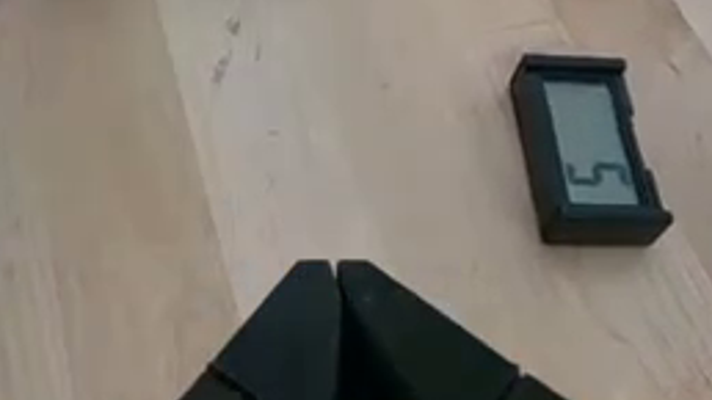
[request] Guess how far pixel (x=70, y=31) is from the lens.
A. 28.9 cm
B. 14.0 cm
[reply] A. 28.9 cm
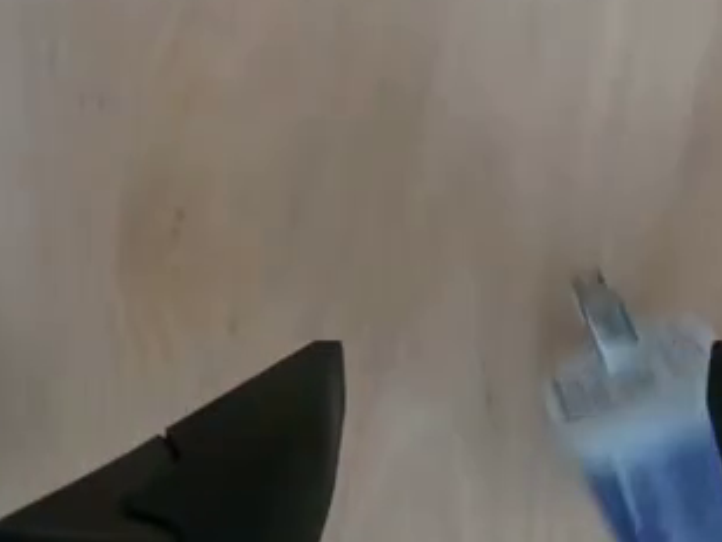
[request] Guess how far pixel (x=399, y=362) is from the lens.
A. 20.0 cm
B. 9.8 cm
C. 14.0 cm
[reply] C. 14.0 cm
